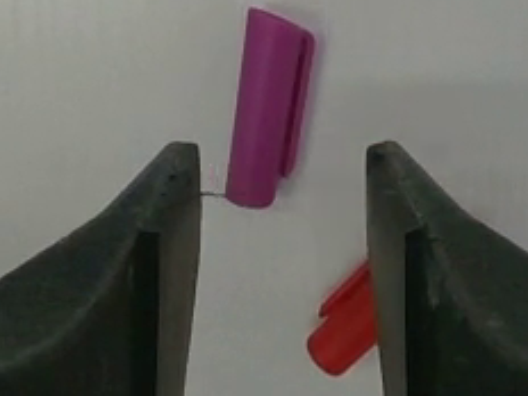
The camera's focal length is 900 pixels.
Find the true width of the purple cap @ 276,44. Answer in millimeters. Tell me briefly. My estimate is 14 millimetres.
Could you estimate how far the red cap @ 347,337 is from the camera (millimeters)? Tell me briefly. 191 millimetres from the camera.
What is the longest dimension of the purple cap @ 276,44 (millimeters)? Tell me briefly. I'd say 41 millimetres.
Along the viewing direction, how far away is the purple cap @ 276,44 (millimeters)? Tell me briefly. Roughly 182 millimetres from the viewpoint.
